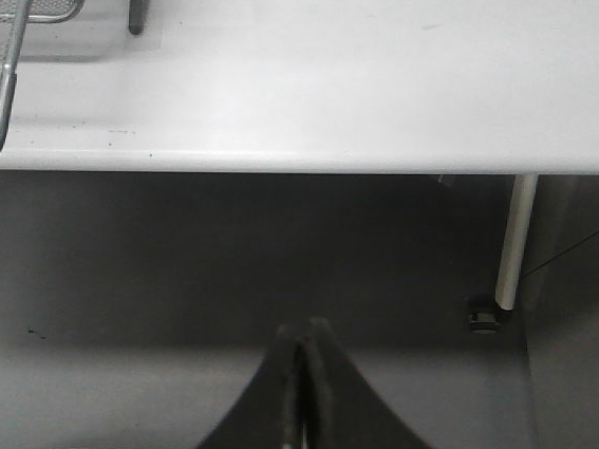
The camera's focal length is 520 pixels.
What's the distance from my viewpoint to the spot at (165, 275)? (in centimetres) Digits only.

103

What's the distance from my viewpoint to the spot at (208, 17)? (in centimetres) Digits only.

43

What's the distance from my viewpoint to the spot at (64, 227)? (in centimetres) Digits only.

107

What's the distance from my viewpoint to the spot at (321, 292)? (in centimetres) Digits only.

101

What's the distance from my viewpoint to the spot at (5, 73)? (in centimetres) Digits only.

31

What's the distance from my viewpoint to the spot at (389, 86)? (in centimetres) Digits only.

40

